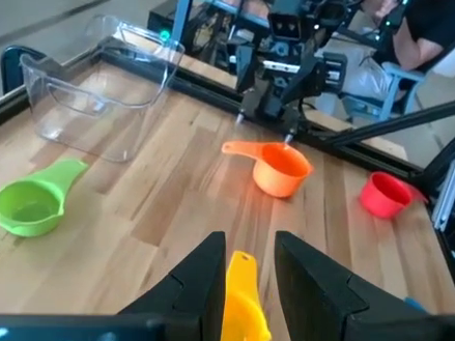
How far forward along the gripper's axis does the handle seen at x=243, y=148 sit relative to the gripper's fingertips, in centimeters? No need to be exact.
about 42cm

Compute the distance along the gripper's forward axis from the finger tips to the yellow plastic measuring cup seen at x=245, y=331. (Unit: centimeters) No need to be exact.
about 17cm

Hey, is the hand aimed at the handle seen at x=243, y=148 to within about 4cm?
no

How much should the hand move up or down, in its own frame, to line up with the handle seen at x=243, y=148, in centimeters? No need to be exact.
down: 6cm

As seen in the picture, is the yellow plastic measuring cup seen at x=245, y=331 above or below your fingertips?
below

